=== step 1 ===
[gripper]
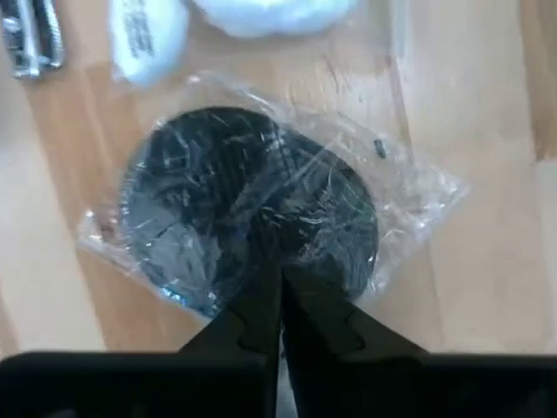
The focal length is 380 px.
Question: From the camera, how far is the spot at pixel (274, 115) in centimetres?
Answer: 13.7 cm

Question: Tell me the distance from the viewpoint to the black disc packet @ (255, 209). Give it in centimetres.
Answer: 13.3 cm

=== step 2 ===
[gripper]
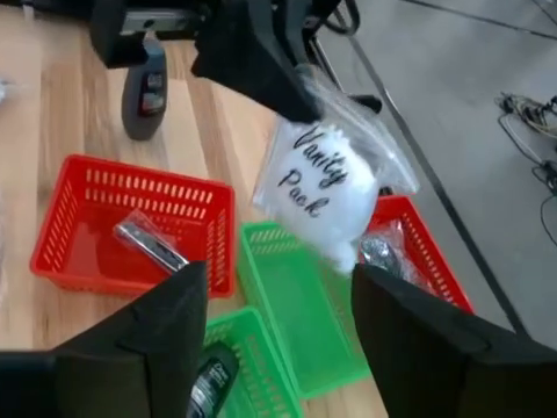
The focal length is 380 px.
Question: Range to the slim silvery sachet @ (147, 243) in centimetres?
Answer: 34.4 cm

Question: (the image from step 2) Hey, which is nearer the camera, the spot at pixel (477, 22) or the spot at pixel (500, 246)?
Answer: the spot at pixel (500, 246)

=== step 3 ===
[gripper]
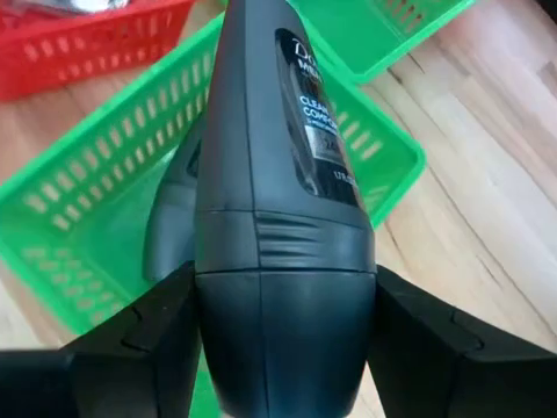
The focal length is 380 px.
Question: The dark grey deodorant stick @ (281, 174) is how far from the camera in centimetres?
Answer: 8.1 cm

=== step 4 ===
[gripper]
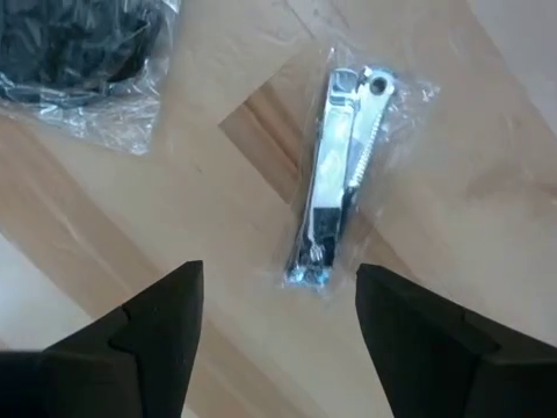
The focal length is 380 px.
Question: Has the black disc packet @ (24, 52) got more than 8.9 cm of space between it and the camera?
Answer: yes

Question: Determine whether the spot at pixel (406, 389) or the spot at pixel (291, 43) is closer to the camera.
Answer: the spot at pixel (406, 389)

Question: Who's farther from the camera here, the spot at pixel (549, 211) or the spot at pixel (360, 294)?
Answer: the spot at pixel (549, 211)

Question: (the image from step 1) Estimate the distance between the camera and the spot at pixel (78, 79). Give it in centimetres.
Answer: 13.0 cm

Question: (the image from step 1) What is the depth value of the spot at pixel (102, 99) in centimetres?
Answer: 13.2 cm

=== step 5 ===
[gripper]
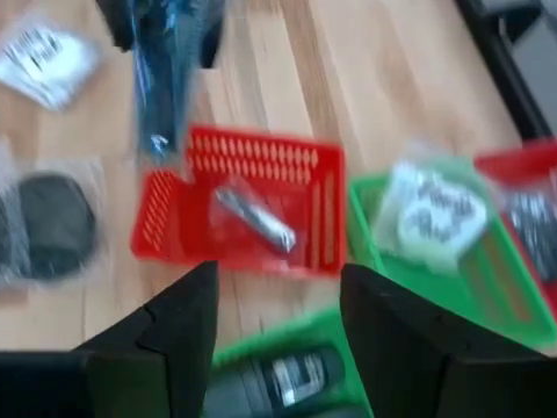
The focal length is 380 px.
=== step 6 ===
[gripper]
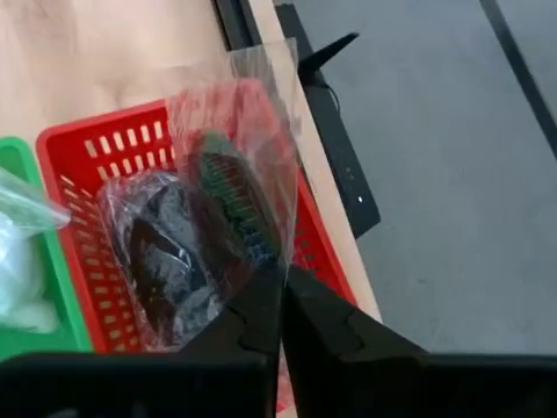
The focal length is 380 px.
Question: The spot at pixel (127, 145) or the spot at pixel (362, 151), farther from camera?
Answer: the spot at pixel (362, 151)

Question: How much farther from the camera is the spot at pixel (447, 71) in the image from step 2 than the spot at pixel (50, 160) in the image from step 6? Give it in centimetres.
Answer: 295.1 cm

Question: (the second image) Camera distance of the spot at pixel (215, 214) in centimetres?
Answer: 37.2 cm

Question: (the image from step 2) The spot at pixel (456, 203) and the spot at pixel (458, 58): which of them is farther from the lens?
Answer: the spot at pixel (458, 58)

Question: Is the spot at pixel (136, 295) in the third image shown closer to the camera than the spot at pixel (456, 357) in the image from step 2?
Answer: no

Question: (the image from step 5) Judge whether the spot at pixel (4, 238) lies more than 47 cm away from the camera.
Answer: no

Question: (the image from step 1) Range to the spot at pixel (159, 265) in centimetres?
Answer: 13.4 cm

